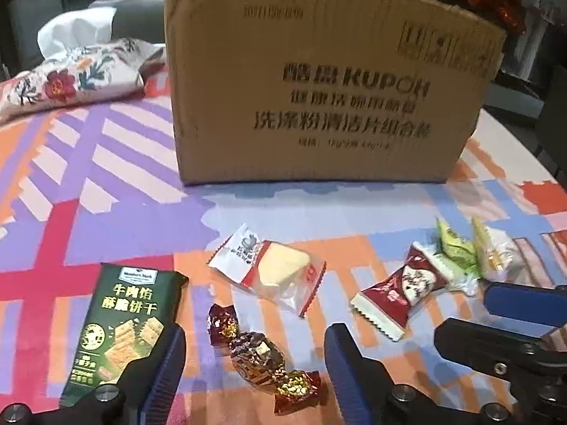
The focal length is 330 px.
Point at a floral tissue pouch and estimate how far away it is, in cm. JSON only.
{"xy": [114, 70], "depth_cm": 30.9}
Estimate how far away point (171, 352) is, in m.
0.097
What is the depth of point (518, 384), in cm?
7.8
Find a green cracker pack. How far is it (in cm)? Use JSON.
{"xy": [135, 302], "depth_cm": 16.1}
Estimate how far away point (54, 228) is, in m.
0.209
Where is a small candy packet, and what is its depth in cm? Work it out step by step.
Pixel: (280, 272)
Endpoints: (223, 244), (316, 290)
Apparent size = √((316 - 223)² + (290 - 244)²) = 104 px
Physical size ≈ 6.0 cm
Depth = focal length × physical size / apparent size = 330 × 6.0 / 104 = 19.0 cm
